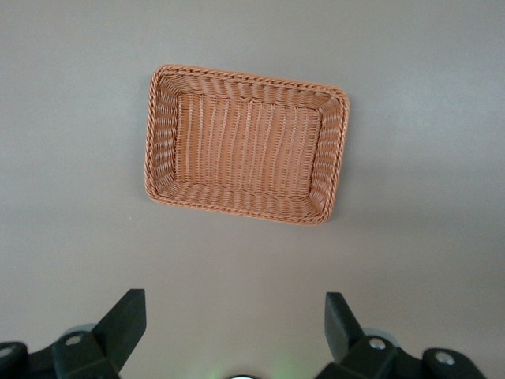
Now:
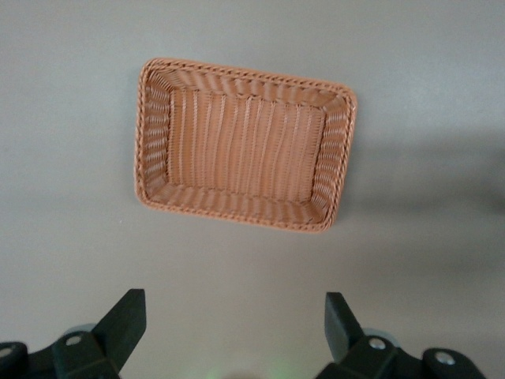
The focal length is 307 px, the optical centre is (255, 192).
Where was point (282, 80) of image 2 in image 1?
[280, 83]
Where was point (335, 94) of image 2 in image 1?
[330, 95]
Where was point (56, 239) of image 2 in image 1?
[70, 234]
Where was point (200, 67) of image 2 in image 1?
[205, 72]
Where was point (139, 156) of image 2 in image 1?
[149, 154]
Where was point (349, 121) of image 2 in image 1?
[343, 121]
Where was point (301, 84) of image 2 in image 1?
[298, 87]
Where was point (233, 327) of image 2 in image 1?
[237, 319]
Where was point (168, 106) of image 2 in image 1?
[176, 109]
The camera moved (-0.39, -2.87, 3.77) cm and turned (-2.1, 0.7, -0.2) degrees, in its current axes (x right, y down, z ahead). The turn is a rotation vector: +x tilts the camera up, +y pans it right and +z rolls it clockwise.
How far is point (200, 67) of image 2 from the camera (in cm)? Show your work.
In image 1: (205, 72)
Lens distortion: small
Corrected for the turn = (205, 72) rotated by (2.1, -0.7, 0.2) degrees = (201, 58)
Parallax in y = 58 - 67 = -9 px, too small to triangulate
Depth by eye ~ 46.7 cm
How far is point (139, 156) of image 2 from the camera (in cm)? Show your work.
In image 1: (149, 154)
Lens distortion: small
Corrected for the turn = (149, 154) rotated by (2.1, -0.7, 0.2) degrees = (144, 142)
Parallax in y = 142 - 156 = -14 px
Pixels from centre = 142 - 192 = -50 px
Depth = (focal length * move down - pixels from centre * move ahead) / parallax = (307 * (-2.87) - (-50) * 3.77) / (-14) = (-881.09 - (-188.5)) / (-14) = -692.59 / (-14) = 49.5 cm
